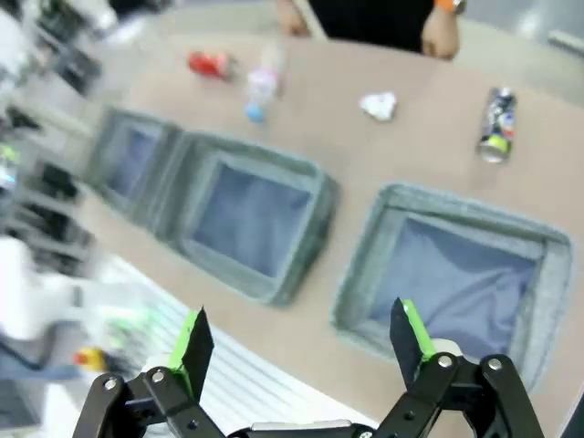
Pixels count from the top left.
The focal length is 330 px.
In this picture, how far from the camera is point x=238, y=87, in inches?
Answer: 26.9 in
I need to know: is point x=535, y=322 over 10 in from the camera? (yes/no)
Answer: Yes
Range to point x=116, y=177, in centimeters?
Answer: 78.1 cm
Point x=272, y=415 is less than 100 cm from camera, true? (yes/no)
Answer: Yes
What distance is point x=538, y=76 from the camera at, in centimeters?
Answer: 125.0 cm
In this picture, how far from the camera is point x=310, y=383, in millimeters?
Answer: 477 mm
